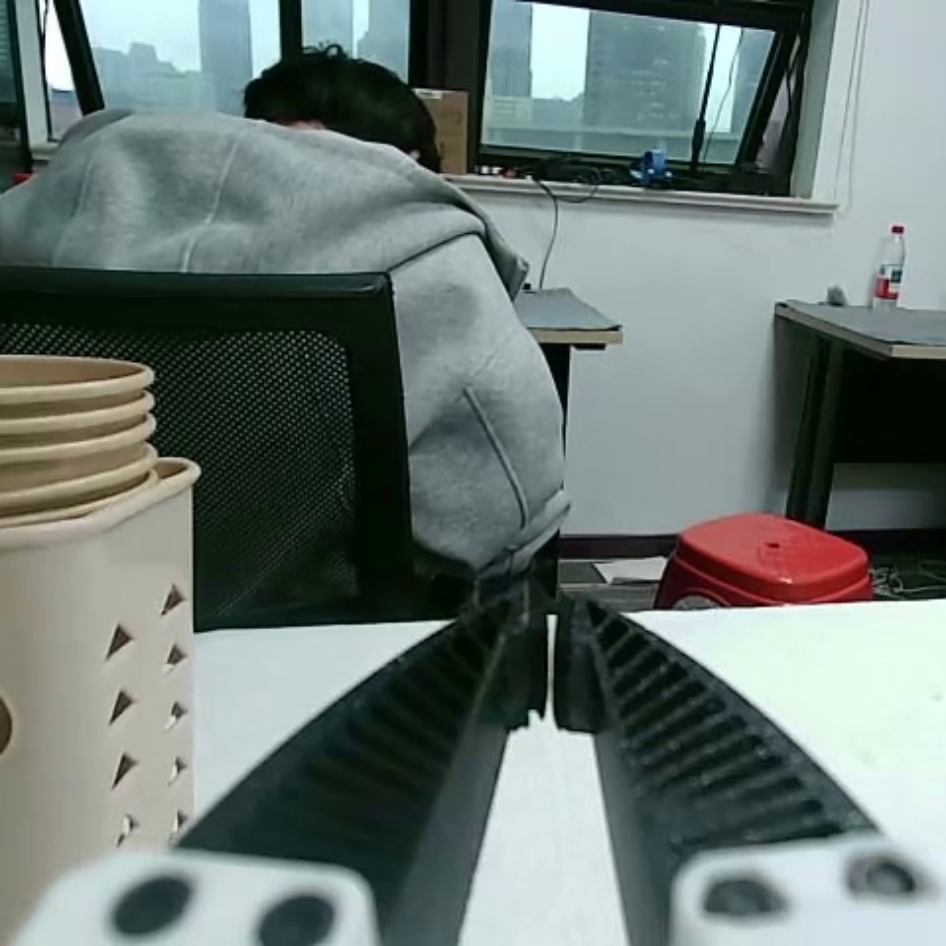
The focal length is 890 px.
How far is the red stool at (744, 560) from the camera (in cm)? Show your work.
True size ≈ 23.4 cm
Opposite edges: (671, 562), (868, 557)
Apparent size = √((868 - 671)² + (562 - 557)²) = 197 px
Distance = focal length · true size / apparent size = 890 · 23.4 / 197 = 105.7 cm
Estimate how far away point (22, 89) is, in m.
1.33
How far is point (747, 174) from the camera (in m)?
1.59
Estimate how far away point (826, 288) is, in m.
1.57
